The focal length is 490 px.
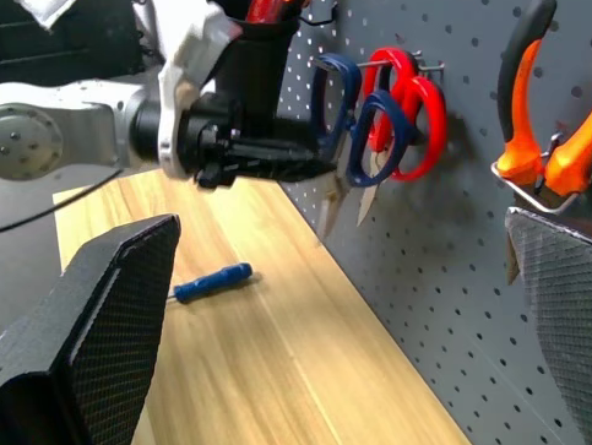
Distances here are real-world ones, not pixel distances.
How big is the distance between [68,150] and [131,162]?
4.4 centimetres

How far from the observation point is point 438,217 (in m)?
0.357

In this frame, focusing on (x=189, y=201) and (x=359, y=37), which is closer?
(x=359, y=37)

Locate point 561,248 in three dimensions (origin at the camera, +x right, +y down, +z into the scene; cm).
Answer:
(4.7, 0.5, 8.4)

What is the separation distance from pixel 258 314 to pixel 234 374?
0.233 feet

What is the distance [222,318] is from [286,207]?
0.188m

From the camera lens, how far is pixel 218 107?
1.058 ft

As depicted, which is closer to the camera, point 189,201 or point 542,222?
point 542,222

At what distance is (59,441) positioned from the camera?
0.213ft

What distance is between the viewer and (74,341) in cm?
6.3

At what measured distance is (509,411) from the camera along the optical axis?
352mm

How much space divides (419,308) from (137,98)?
28.5 centimetres

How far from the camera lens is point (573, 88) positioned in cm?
22.4

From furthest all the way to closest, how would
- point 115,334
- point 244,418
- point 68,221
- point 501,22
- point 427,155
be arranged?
point 68,221 → point 244,418 → point 427,155 → point 501,22 → point 115,334

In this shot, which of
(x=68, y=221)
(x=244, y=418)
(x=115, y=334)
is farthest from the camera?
(x=68, y=221)

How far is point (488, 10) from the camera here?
0.840 feet

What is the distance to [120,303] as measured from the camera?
7.3 cm

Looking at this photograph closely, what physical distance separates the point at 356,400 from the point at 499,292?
171 mm

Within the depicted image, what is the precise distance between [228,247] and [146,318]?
1.631 ft

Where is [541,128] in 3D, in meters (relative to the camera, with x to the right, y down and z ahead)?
(0.128, -0.049, 0.247)

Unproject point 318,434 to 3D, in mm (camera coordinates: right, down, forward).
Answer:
(18, 174, 404)

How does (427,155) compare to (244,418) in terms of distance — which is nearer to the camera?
(427,155)

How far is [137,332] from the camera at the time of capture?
7.9cm
